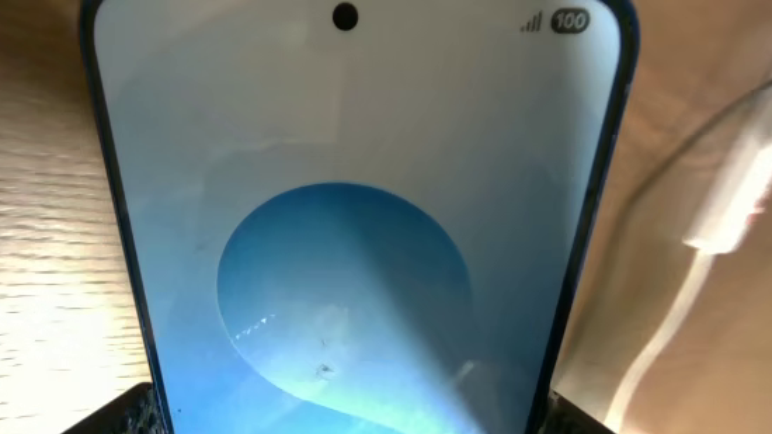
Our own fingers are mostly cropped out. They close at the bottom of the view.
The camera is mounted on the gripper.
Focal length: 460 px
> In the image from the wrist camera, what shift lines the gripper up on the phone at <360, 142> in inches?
right 0.1, then up 2.3
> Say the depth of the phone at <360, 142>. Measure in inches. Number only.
2.6
